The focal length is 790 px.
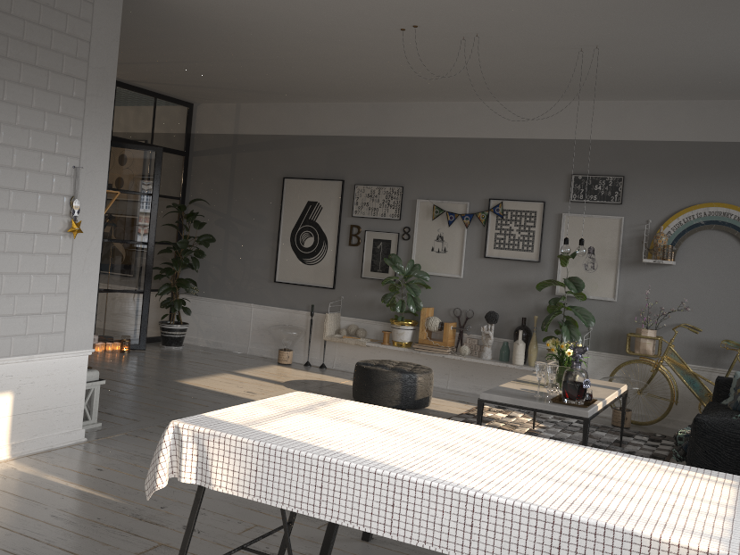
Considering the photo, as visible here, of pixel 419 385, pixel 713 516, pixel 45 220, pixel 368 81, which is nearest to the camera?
pixel 713 516

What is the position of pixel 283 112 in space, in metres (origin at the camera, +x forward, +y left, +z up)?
(9.23, 1.02, 1.94)

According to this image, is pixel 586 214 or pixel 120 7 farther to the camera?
pixel 586 214

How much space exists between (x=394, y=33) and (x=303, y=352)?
436cm

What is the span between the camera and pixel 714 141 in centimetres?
712

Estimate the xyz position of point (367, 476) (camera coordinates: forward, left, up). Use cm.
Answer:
(229, 1, -57)

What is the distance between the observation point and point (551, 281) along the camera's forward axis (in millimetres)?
7585

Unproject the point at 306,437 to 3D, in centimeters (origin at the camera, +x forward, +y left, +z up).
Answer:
(257, 20, -52)

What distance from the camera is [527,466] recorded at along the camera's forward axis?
2469 mm

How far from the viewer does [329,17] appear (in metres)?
5.51

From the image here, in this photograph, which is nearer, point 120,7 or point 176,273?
point 120,7

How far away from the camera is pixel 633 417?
24.4 feet

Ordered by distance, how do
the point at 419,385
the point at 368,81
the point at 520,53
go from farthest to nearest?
the point at 368,81 > the point at 419,385 > the point at 520,53

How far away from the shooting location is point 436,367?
27.4 ft

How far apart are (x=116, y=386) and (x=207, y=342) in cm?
284

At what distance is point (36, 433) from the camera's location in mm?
4794

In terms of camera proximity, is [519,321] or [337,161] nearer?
[519,321]

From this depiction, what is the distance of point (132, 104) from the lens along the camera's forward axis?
352 inches

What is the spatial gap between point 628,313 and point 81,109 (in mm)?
5162

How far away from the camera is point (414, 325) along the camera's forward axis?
8222mm

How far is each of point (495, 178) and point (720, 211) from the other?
2135 millimetres

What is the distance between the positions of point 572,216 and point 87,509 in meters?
5.33

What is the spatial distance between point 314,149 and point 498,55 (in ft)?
10.9
